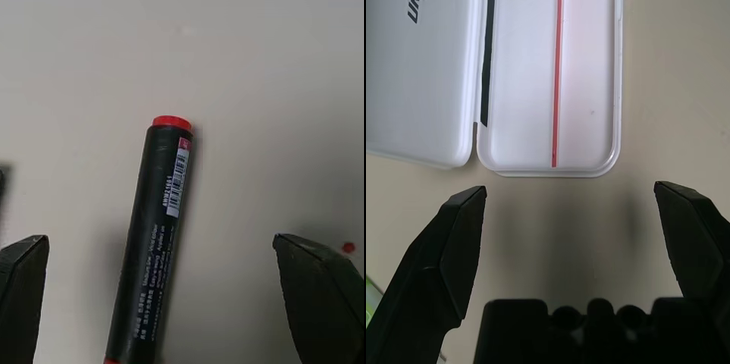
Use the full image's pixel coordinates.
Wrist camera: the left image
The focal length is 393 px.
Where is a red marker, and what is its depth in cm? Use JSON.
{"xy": [151, 258], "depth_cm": 14.1}
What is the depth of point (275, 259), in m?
0.142
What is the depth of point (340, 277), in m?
0.090
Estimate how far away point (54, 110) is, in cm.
16.5
